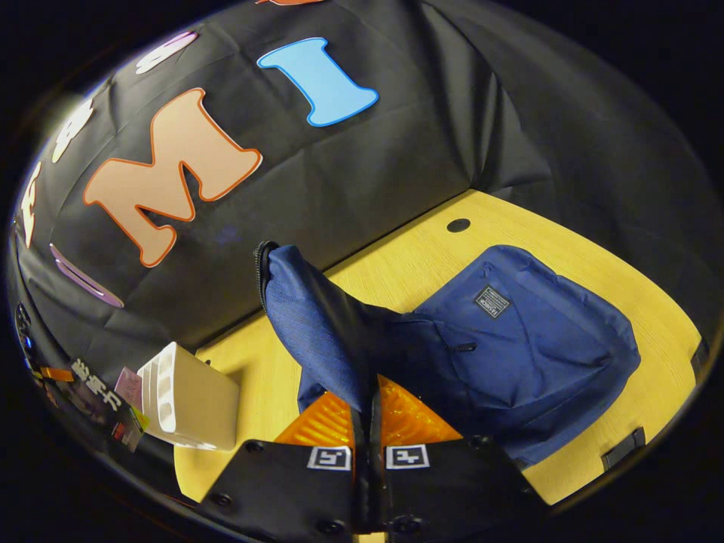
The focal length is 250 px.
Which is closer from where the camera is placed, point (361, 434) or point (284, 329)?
point (361, 434)

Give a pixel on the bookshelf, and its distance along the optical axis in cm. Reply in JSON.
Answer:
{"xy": [195, 407], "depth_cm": 28.7}

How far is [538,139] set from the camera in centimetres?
41.1

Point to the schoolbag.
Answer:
(526, 347)

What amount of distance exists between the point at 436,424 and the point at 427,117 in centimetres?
57.1

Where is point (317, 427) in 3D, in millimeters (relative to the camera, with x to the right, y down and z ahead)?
(-18, 72, 78)

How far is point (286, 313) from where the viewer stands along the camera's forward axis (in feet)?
0.36

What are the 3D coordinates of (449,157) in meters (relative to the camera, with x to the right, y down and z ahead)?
(0.197, -0.294, 0.467)

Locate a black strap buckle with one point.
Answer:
(622, 449)

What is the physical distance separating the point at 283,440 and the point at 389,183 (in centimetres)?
50.3

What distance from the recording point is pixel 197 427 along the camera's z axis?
0.842ft

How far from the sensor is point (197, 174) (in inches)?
13.68

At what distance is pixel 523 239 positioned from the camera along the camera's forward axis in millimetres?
371

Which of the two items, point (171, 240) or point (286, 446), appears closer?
point (286, 446)

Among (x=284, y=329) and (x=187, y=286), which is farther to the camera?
(x=187, y=286)

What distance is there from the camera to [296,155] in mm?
400

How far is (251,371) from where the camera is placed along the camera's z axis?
0.45 meters

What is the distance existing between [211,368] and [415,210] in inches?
23.54

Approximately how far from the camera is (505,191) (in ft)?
1.65

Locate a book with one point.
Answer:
(125, 396)
